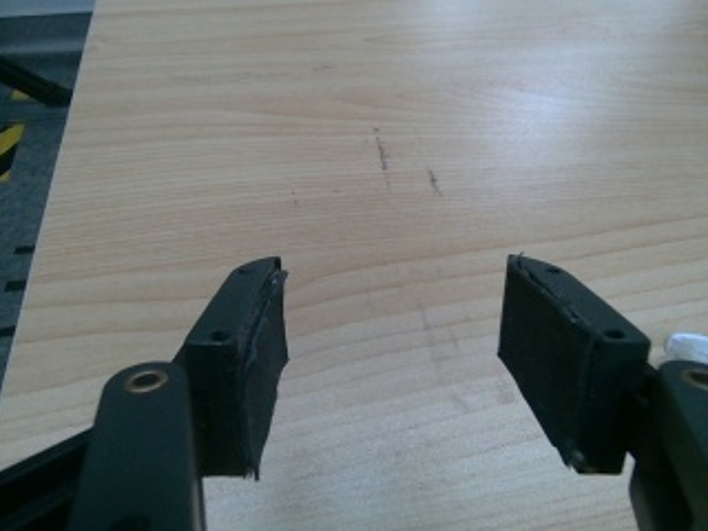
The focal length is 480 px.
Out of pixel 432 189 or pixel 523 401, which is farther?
pixel 432 189

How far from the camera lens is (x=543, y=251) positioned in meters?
0.20

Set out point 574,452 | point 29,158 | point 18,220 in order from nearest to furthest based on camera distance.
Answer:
1. point 574,452
2. point 18,220
3. point 29,158

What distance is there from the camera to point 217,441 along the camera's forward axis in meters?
0.07

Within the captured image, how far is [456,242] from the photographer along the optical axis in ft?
0.67

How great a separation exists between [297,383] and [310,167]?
0.345ft

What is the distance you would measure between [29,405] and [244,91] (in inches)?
6.96

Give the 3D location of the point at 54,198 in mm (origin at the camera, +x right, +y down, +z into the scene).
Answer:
(-132, -30, 208)

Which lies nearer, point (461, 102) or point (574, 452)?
point (574, 452)

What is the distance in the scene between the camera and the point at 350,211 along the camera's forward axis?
8.27 inches

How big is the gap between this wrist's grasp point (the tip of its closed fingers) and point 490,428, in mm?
75

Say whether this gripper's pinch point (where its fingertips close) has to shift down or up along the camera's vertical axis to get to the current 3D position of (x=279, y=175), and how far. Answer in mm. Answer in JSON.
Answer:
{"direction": "up", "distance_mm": 49}

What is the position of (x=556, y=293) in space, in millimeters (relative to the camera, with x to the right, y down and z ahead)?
(36, 5, 86)

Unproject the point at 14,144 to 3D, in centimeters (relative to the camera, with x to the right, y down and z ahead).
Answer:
(-89.1, -31.7, 123.5)

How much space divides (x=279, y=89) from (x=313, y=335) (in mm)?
146

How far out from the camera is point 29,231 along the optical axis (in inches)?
42.18

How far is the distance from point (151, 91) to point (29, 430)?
176 mm

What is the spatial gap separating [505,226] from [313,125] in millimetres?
106

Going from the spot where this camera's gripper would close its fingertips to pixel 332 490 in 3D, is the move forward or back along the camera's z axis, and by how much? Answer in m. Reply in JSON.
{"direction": "forward", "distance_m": 0.032}

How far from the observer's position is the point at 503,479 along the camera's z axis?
0.491 ft

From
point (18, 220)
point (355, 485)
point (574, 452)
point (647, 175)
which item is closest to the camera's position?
point (574, 452)

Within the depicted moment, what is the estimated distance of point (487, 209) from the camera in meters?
0.21

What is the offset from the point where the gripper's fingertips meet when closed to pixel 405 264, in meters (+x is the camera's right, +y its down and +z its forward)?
(0.013, -0.008, 0.081)

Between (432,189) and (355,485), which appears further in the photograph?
(432,189)

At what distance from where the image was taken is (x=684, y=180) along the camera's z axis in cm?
22.8

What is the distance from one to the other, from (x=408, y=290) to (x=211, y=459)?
122mm

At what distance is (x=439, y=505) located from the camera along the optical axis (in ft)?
0.47
